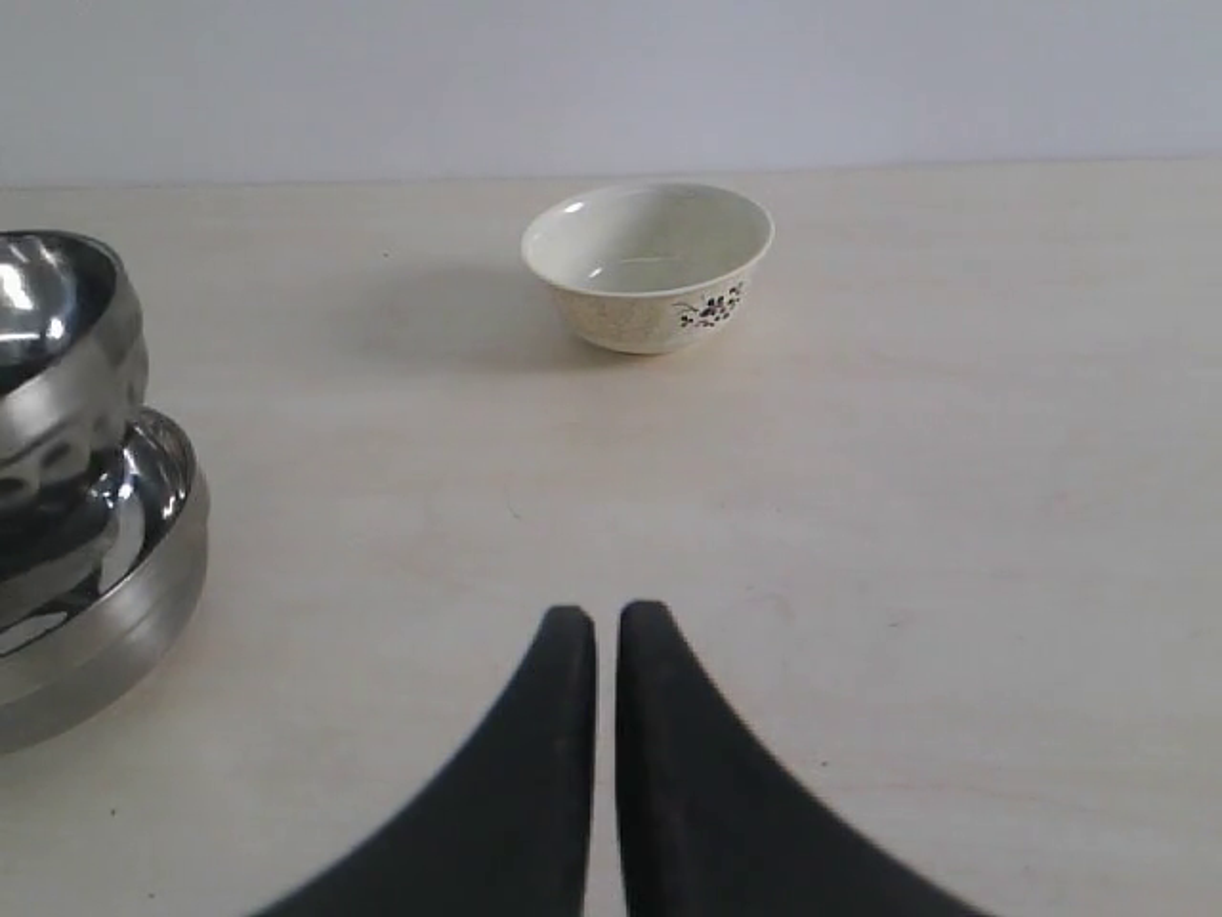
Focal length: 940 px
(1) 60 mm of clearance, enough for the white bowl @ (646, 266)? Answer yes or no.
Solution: No
